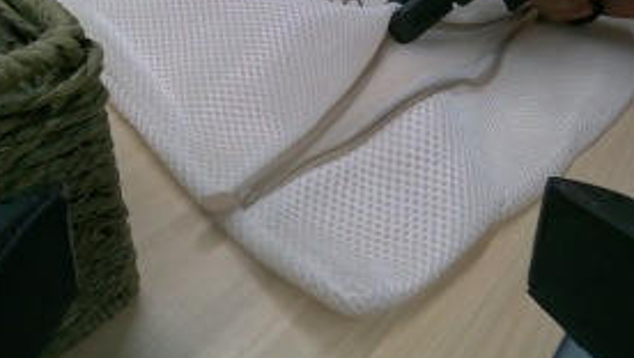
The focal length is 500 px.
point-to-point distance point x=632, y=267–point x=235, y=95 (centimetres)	20.3
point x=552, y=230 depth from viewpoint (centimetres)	9.4
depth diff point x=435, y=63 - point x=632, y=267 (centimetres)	25.2
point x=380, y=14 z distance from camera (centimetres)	31.1
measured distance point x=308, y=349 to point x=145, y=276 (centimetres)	7.1
